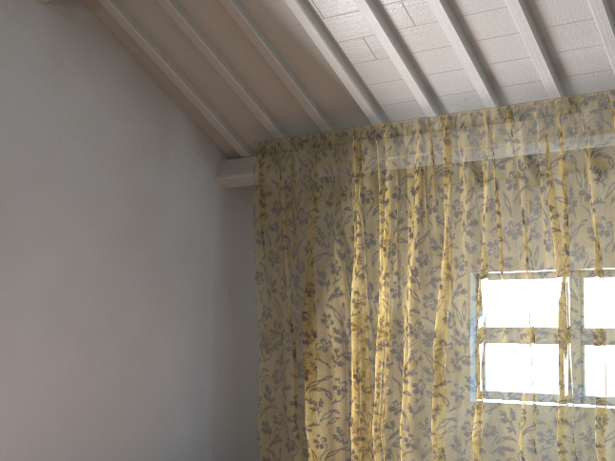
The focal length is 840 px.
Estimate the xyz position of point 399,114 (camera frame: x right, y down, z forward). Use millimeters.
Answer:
(635, -797, 5817)

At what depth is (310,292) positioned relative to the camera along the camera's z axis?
2703 centimetres

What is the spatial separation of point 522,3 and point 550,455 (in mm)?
9466

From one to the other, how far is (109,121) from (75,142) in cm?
34

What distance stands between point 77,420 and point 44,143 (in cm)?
178

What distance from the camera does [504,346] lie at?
1202 centimetres

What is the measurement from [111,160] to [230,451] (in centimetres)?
248

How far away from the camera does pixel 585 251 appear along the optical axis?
1265cm

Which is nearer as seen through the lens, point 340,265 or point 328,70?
point 328,70

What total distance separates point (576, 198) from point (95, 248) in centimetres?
885

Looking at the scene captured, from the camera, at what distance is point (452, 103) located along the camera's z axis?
5.56m

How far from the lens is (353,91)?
18.5ft

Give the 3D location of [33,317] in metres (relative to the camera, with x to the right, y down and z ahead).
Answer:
(-1.68, 0.54, 5.30)

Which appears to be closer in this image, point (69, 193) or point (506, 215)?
point (69, 193)

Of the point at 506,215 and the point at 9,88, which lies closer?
the point at 9,88

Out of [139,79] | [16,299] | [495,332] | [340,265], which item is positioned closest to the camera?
[16,299]

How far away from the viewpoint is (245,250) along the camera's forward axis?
23.0 feet

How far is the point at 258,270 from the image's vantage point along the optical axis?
1719 centimetres

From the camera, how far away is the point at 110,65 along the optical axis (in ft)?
19.5

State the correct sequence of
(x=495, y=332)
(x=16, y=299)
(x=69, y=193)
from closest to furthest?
(x=16, y=299)
(x=69, y=193)
(x=495, y=332)

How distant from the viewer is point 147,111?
6.20m

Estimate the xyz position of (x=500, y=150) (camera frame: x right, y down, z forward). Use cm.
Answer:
(314, -131, 1364)

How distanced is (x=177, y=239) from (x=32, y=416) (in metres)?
1.70
